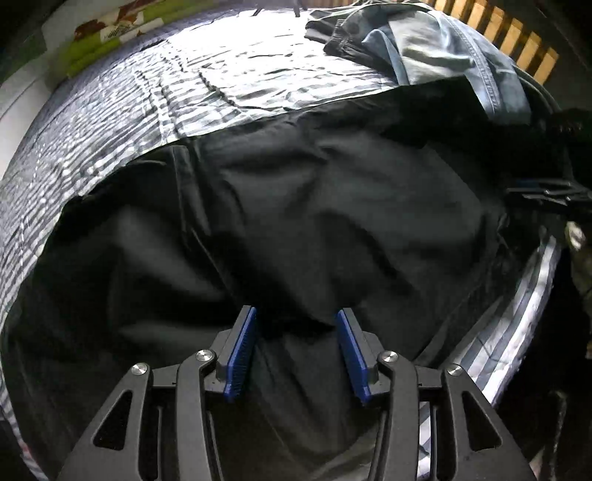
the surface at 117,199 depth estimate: 0.13 m
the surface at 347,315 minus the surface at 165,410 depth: 0.05 m
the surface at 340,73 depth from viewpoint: 0.22 m
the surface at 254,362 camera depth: 0.11 m
